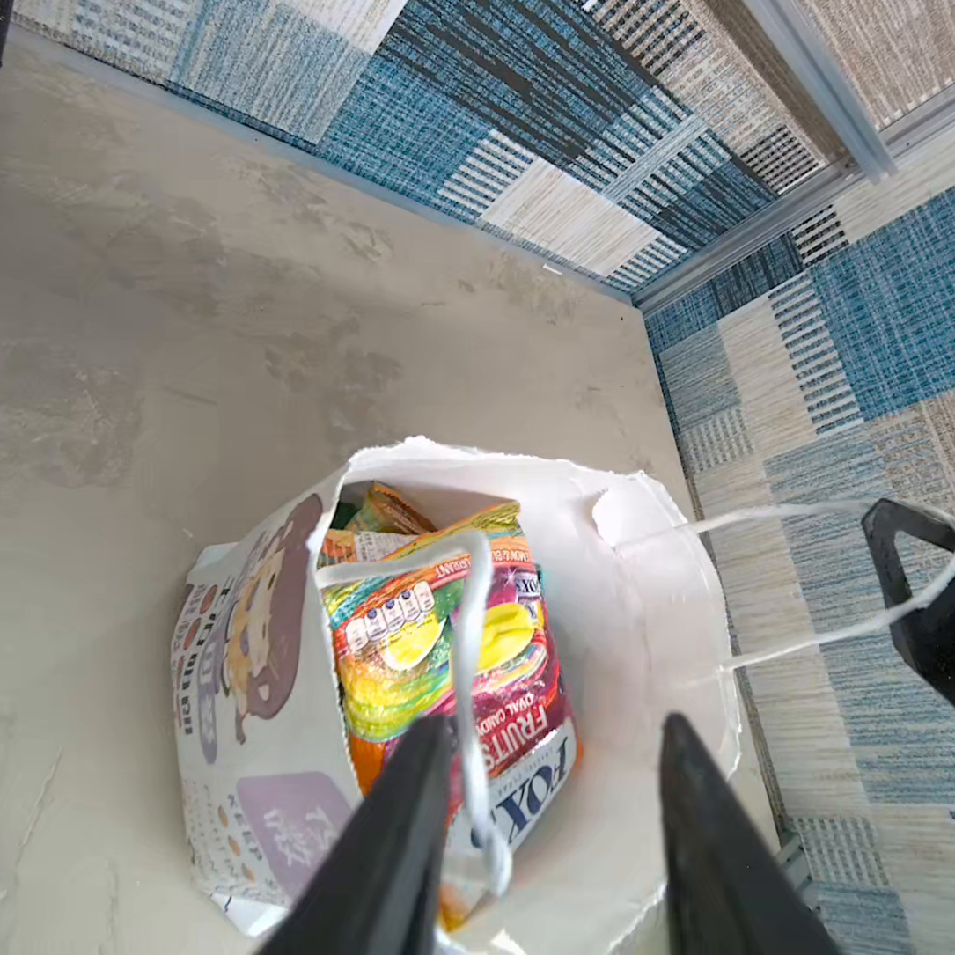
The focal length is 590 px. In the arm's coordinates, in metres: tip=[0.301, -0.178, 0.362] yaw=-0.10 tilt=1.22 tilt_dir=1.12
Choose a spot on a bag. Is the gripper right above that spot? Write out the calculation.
Bag: pixel (269, 784)
Spot straight below the gripper: (71, 823)
Error right in the picture ≈ 0.020 m
Error up in the picture ≈ 0.006 m
Picture right, in the arm's axes = (cos(yaw), sin(yaw)) = (cos(-0.10), sin(-0.10)) = (0.995, -0.100)
Picture up, in the arm's axes = (-sin(yaw), cos(yaw)) = (0.100, 0.995)
Move = error right · picture right + error up · picture up = 0.020 · (0.995, -0.100) + 0.006 · (0.100, 0.995) = (0.021, 0.004) m
New position = tip + move = (0.301, -0.178) + (0.021, 0.004) = (0.322, -0.174) m
Distance to move = √(0.021² + 0.004²) = 0.021 m
Lined up (within 0.02 m)? 0.021 ≥ 0.02, so no
